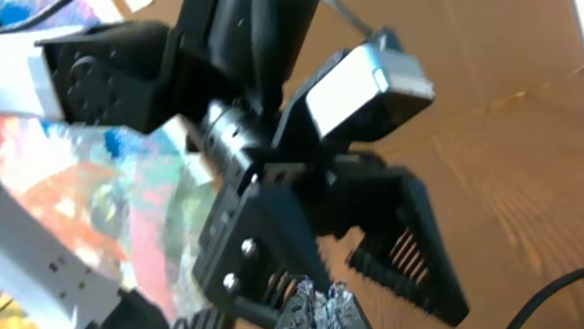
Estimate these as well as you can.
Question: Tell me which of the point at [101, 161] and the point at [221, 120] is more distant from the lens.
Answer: point at [101, 161]

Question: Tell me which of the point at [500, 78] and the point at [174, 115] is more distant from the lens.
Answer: point at [500, 78]

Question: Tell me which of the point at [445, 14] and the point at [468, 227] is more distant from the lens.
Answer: point at [445, 14]

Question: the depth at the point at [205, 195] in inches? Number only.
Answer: 40

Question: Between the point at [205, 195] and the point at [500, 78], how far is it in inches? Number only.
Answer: 27

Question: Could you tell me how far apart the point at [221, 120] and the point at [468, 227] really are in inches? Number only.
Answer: 17

